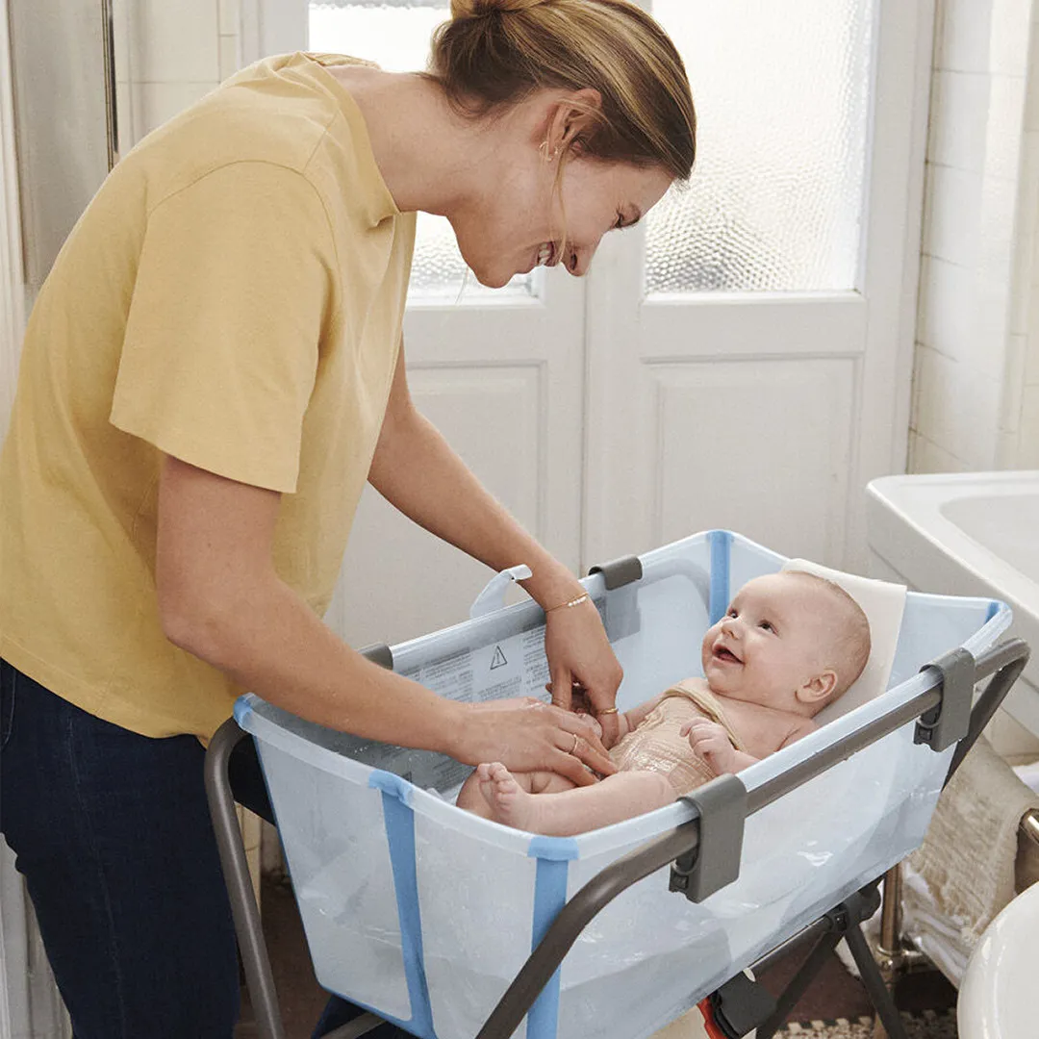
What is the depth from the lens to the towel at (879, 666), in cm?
152.5
